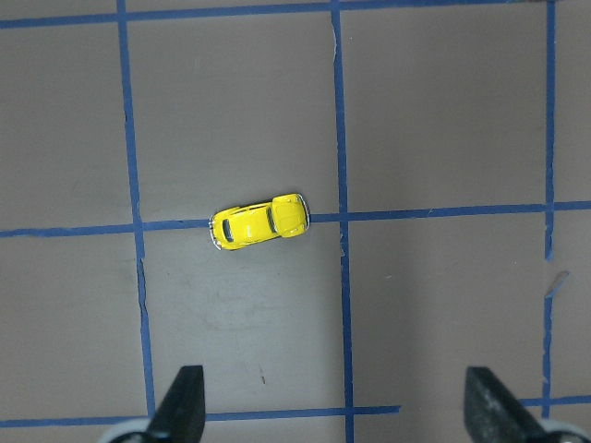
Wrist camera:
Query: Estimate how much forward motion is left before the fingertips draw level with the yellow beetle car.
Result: 32.5 cm
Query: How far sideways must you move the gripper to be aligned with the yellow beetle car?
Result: 8.2 cm left
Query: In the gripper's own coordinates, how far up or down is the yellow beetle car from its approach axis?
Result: 1.7 cm up
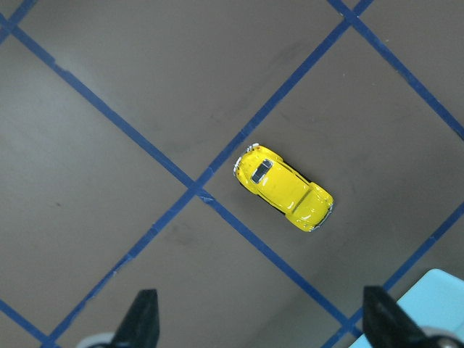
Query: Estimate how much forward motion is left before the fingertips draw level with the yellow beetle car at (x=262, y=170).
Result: 17.7 cm
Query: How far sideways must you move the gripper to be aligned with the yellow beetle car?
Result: 1.6 cm right
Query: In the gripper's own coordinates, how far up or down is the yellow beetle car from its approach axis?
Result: 4.6 cm up
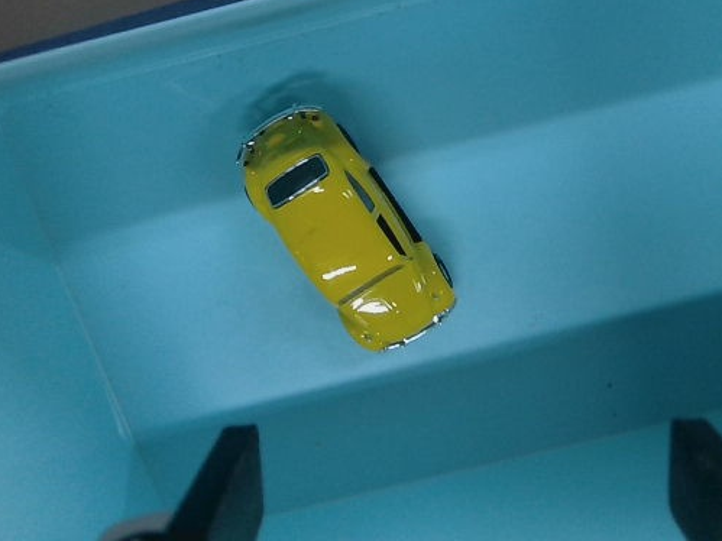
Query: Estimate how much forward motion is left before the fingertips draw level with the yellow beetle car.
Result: 8.5 cm
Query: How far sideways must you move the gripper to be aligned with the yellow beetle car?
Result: 4.2 cm left
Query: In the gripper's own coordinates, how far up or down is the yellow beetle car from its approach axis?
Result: 4.7 cm up
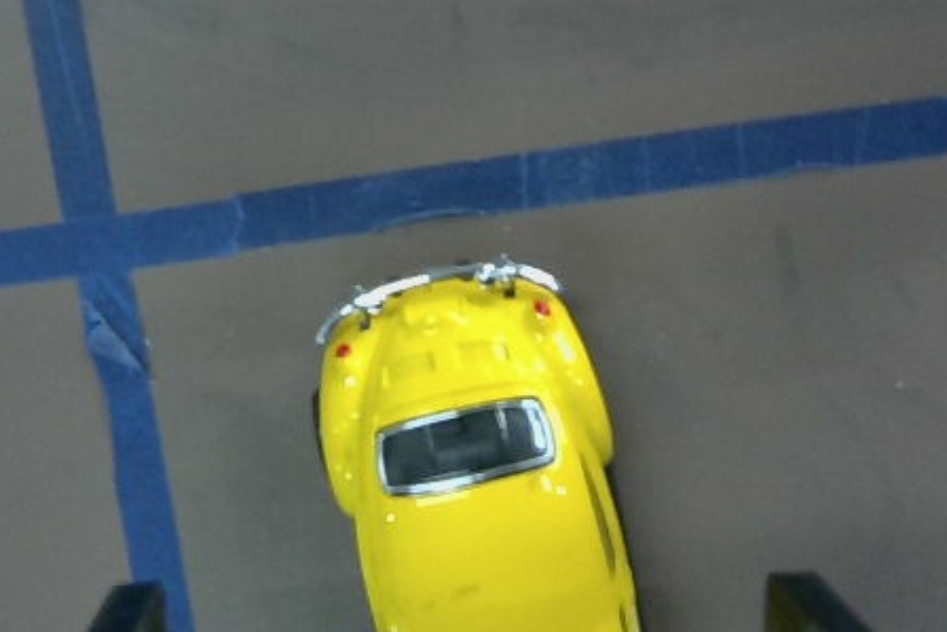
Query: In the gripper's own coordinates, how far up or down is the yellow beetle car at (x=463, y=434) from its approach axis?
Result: 3.2 cm up
